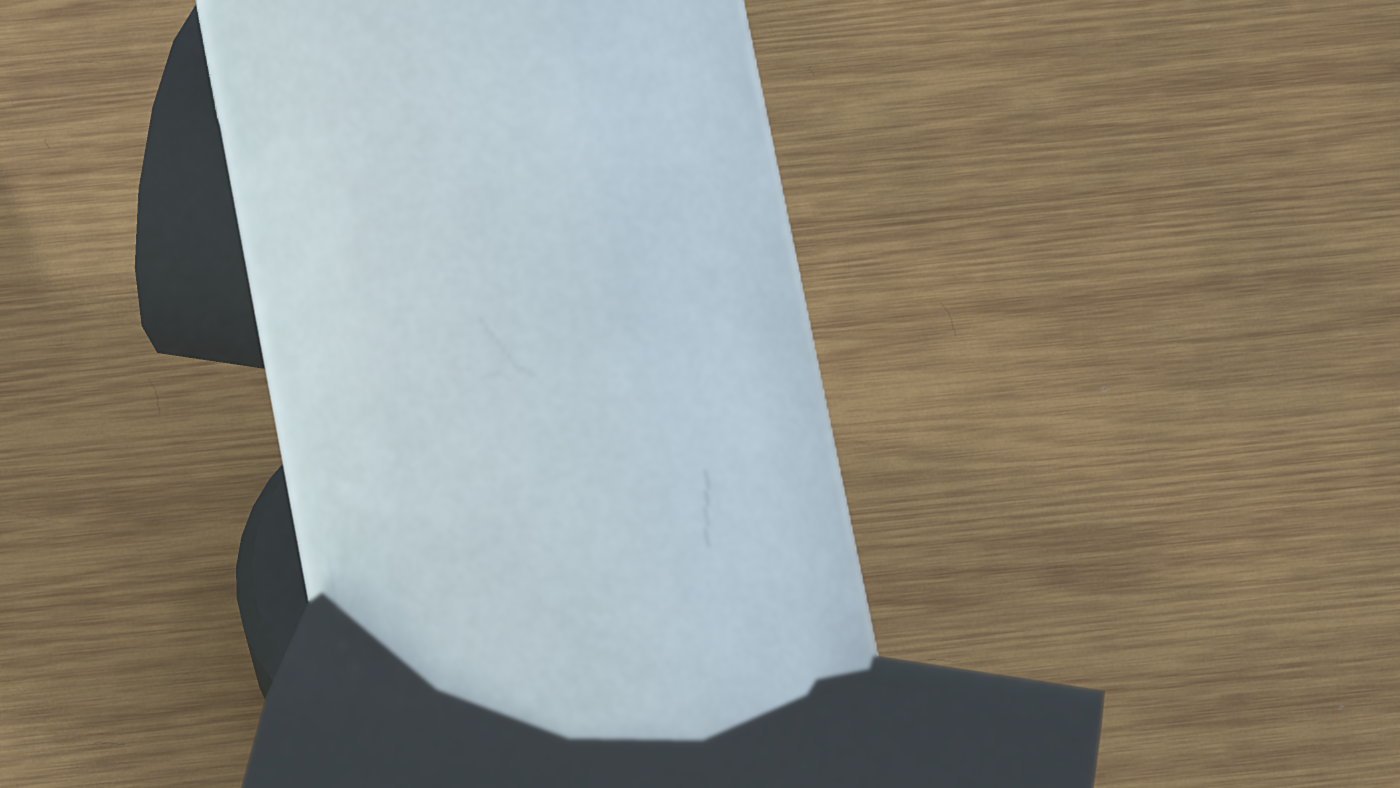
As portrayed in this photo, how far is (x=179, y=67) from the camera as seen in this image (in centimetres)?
72.7

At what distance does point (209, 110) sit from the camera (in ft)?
2.367

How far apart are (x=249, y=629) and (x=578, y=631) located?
514 millimetres

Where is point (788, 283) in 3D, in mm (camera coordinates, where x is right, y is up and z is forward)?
(8, 10, 373)

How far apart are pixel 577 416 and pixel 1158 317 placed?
58.5cm

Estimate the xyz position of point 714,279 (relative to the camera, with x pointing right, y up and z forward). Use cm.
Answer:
(0.1, 1.0, 36.4)

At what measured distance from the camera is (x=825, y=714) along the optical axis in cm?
35.7

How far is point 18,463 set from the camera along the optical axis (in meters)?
0.919

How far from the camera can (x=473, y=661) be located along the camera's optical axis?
0.356 meters

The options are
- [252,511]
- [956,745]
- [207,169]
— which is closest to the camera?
[956,745]

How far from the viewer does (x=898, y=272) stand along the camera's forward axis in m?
0.939

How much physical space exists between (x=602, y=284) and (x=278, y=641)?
506 mm

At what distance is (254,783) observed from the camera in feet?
1.148

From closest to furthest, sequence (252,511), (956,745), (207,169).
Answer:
(956,745)
(207,169)
(252,511)

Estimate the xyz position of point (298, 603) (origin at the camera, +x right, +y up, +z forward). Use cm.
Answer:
(-8.4, -4.4, 85.9)

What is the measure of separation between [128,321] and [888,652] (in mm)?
192

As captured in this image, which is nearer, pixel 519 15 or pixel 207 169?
pixel 519 15

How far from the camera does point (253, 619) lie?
0.859m

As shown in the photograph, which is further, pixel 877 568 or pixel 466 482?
pixel 877 568

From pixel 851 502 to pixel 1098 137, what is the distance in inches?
4.46

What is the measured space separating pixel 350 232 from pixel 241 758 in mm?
530

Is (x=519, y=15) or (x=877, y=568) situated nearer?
(x=519, y=15)

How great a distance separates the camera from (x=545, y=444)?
1.167 feet
